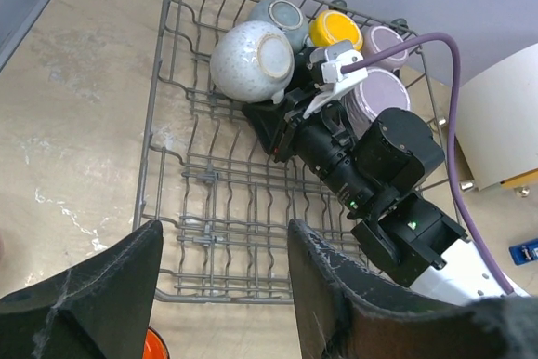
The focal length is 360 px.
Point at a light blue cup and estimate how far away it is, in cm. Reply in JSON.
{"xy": [281, 13], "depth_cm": 51.3}
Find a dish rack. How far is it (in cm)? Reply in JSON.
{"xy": [225, 202], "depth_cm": 48.5}
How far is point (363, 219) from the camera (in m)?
0.374
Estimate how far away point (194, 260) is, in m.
0.444
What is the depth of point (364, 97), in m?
0.514
